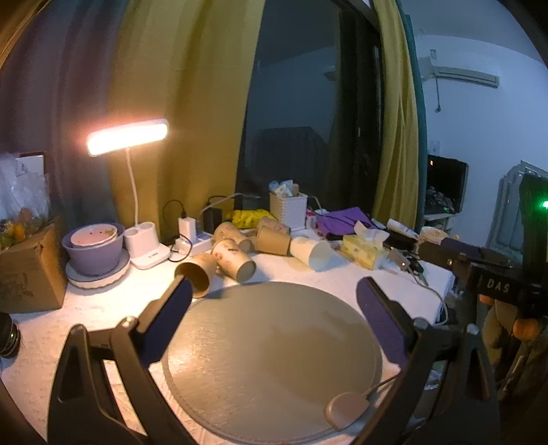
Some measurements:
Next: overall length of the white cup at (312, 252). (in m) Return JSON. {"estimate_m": 0.099}
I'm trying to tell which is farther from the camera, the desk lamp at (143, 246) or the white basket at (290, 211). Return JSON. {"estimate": "white basket"}
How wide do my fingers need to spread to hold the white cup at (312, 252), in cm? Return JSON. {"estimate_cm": 5.7}
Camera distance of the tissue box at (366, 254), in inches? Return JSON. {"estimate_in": 18.5}
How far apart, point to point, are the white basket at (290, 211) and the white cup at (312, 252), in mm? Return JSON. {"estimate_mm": 239}
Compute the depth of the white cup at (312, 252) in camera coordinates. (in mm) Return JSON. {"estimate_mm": 450}
